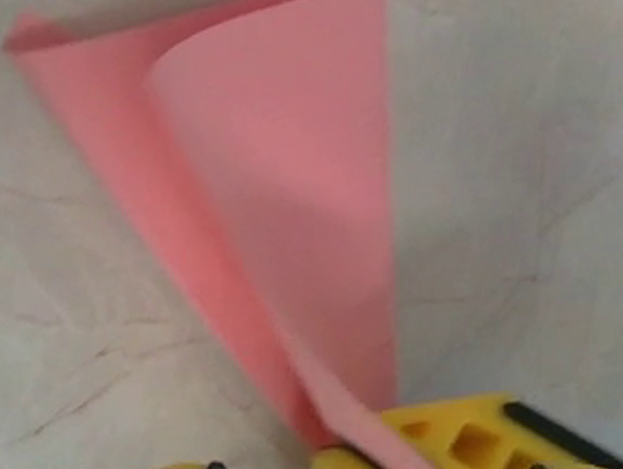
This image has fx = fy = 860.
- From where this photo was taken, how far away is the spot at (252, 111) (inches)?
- 7.0 inches
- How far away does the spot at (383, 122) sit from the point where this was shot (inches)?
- 8.3 inches
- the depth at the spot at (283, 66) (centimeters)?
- 17.9 centimeters
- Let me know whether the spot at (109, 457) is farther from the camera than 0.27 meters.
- nope
